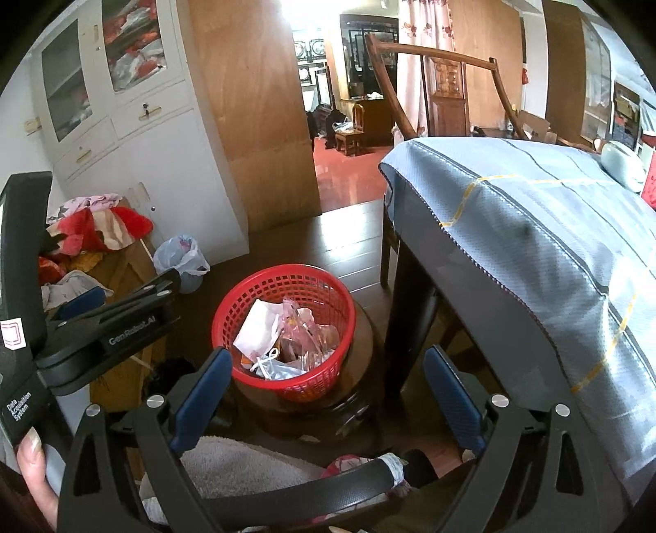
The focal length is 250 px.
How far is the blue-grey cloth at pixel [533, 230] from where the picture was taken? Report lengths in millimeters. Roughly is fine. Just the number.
123
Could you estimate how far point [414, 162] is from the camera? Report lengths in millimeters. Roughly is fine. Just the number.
219
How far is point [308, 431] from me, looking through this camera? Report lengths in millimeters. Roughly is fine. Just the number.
468
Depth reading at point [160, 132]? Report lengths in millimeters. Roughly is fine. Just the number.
762
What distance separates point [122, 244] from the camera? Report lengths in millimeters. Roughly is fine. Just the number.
685
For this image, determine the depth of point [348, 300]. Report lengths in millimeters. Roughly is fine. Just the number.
353
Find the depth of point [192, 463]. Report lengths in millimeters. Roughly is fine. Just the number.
192
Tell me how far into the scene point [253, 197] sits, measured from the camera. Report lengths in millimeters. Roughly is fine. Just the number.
1512
